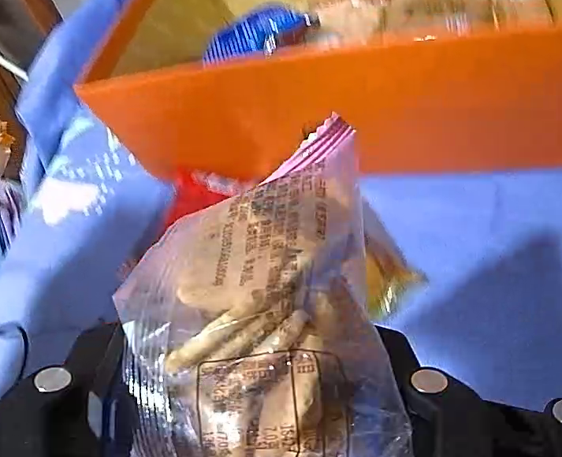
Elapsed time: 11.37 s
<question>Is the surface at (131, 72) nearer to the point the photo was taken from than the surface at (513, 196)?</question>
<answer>no</answer>
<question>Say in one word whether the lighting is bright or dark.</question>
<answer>Bright</answer>
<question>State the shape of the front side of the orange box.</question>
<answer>It is a long, roughly rectangular panel.</answer>
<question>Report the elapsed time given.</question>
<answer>11.37 s</answer>
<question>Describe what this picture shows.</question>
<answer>A black gripper is at a clear plastic bag of light brown snacks above a blue cloth, with other wrapped packets nearby and an orange box behind.</answer>
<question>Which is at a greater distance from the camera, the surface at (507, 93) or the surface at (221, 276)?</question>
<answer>the surface at (507, 93)</answer>
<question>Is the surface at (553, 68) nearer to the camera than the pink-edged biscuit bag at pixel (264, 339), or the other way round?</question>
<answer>the pink-edged biscuit bag at pixel (264, 339)</answer>
